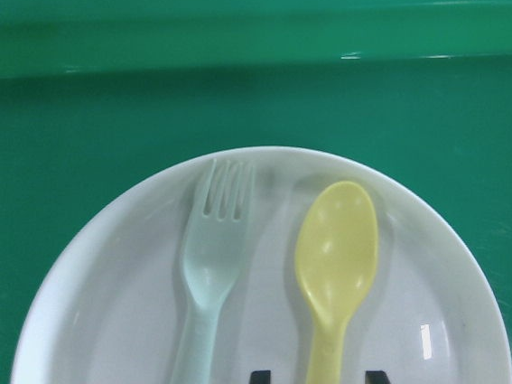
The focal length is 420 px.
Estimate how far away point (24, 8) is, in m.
0.148
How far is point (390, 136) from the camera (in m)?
0.188
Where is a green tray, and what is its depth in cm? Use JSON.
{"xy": [135, 104], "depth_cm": 18.0}
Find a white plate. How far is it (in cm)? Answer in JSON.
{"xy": [433, 311], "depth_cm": 17.8}
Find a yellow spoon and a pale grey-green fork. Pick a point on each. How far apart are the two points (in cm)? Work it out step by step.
Yellow spoon: at (337, 248), depth ≈ 17.0 cm
Pale grey-green fork: at (214, 248), depth ≈ 17.0 cm
Gap in the image plane ≈ 5.0 cm
Depth gap = 17.0 - 17.0 = 0.0 cm
Straight-line distance = √(gap in the image plane² + depth gap²) = √(5.0² + 0.0²) = 5.0 cm
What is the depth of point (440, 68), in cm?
19.2
